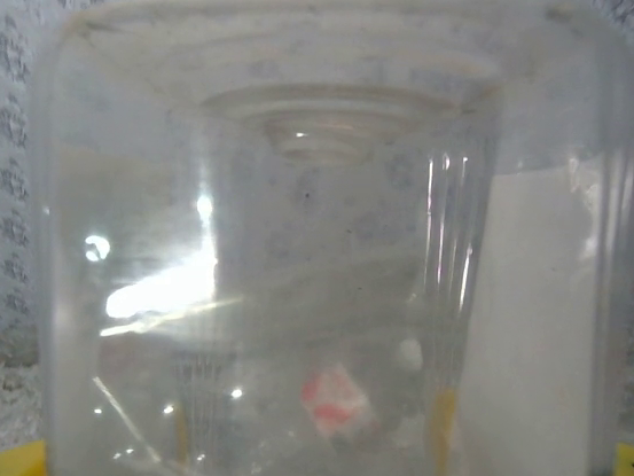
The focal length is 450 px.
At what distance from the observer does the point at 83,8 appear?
41.6 cm

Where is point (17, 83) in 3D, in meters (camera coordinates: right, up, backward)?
(-0.320, 0.166, -0.466)

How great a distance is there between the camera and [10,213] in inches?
22.98

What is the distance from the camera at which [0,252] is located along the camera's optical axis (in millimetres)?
633

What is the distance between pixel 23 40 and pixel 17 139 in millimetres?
123

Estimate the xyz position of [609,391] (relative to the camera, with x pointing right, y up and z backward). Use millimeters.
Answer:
(247, -130, -381)

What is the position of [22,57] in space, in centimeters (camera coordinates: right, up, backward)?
(-30.3, 18.6, -44.9)

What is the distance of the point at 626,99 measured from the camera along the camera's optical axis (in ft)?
1.556

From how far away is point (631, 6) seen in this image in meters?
0.416

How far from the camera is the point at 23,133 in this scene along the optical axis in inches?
19.88

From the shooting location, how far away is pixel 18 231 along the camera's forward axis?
1.980ft

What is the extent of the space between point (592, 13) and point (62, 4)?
49.3cm

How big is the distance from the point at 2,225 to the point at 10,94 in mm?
211

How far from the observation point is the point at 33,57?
44.8 centimetres

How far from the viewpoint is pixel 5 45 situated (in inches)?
17.35
